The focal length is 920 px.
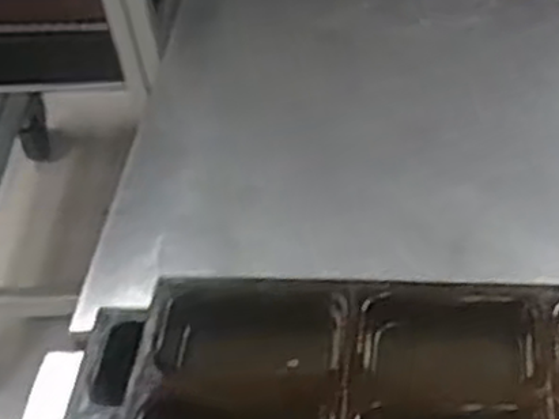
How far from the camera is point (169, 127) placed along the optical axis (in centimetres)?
87.1

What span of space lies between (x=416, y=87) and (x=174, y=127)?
22.7 centimetres

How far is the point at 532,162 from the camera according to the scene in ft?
2.570

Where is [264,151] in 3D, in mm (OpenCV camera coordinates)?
(-10, -51, 848)

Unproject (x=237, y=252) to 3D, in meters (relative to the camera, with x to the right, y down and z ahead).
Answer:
(-0.031, 0.036, 0.778)

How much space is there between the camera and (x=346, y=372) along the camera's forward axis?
1.882 ft

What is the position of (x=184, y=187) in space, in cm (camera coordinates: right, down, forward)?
(-7.7, -1.8, 82.3)

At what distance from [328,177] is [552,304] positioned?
0.285 metres

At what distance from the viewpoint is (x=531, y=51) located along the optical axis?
0.878m

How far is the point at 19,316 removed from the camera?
5.484 feet

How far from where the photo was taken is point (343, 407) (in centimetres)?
56.3

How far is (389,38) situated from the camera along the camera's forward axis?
926 mm

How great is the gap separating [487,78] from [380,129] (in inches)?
4.71

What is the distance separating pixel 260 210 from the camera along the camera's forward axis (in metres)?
0.806

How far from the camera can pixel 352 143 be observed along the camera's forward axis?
846mm
